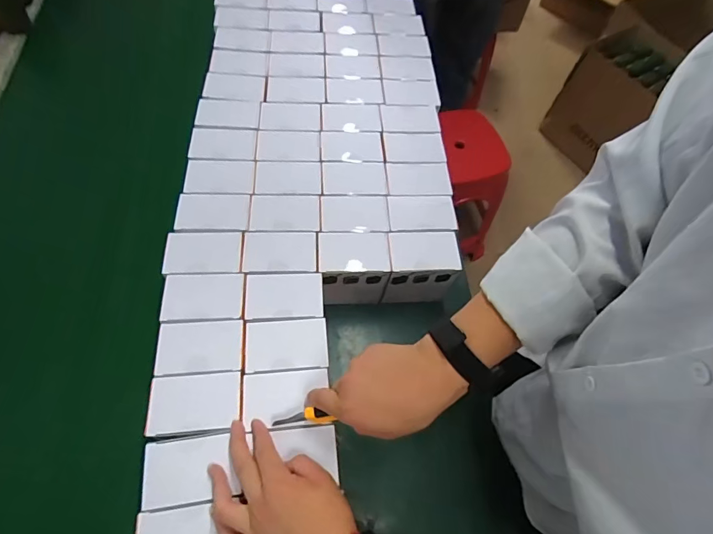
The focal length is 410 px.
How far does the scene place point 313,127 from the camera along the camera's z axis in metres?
0.67

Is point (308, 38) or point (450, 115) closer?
point (308, 38)

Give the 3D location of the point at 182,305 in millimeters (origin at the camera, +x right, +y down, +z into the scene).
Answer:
(-215, 47, 507)

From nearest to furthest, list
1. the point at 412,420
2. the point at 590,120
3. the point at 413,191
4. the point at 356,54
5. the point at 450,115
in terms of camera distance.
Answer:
the point at 412,420, the point at 413,191, the point at 356,54, the point at 450,115, the point at 590,120

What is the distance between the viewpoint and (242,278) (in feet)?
1.74

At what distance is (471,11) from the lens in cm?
134.4

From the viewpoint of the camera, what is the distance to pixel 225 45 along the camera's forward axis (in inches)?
29.54

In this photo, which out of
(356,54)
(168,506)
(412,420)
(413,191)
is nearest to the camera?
(412,420)

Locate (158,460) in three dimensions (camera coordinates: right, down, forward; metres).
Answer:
(-0.209, 0.203, 0.432)

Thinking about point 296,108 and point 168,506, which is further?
point 296,108

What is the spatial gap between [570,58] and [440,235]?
2.40 m

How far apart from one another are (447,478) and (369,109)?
22.67 inches

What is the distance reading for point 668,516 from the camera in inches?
9.87

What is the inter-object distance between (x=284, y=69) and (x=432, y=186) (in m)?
0.34

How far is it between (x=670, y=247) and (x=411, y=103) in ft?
1.80

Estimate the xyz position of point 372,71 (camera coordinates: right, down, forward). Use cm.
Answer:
(2.7, -35.0, 73.9)

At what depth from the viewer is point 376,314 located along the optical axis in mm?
650

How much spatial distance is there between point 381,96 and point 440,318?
38.9 cm

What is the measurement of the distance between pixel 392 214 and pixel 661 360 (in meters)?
0.40

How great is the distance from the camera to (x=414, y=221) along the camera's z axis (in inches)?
23.63

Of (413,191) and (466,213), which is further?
(466,213)

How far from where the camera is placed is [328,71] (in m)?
0.73

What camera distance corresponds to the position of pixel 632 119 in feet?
5.92
